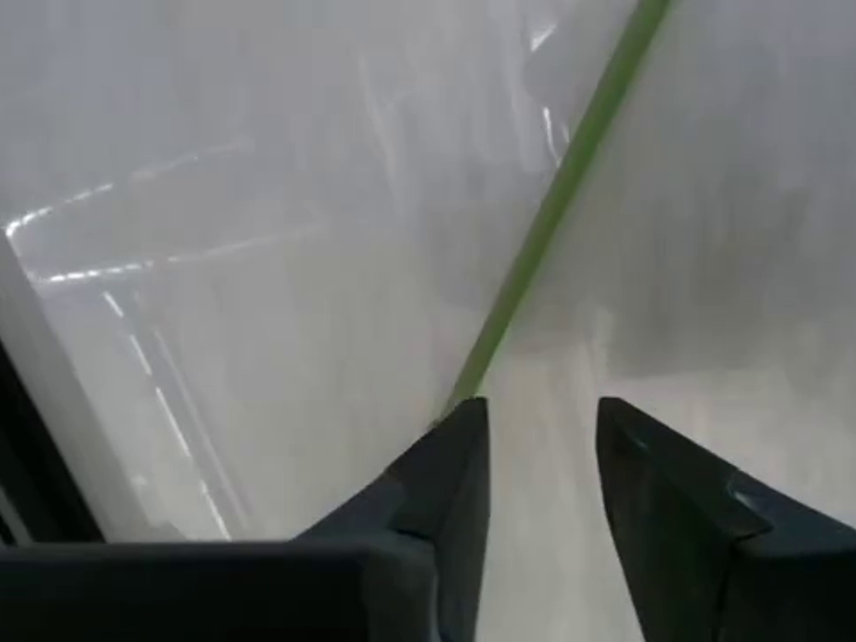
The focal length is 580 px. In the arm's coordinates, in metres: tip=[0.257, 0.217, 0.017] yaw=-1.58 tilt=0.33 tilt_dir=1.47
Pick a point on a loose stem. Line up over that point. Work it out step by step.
Loose stem: pixel (546, 216)
Spot straight below the gripper: (566, 381)
Offset right in the image ≈ -0.004 m
Offset up in the image ≈ 0.037 m
Image right, in the arm's axes = (cos(yaw), sin(yaw)) = (cos(-1.58), sin(-1.58)) = (-0.009, -1.000)
Image up, in the arm's axes = (-sin(yaw), cos(yaw)) = (1.000, -0.009)
Move = offset right · image right + offset up · image up = -0.004 · (-0.009, -1.000) + 0.037 · (1.000, -0.009) = (0.037, 0.004) m
Target = tip + move = (0.257, 0.217) + (0.037, 0.004) = (0.294, 0.221) m
Length of the move = √(0.037² + 0.004²) = 0.037 m
Lined up before moving (within 0.02 m)? 0.037 ≥ 0.02, so no
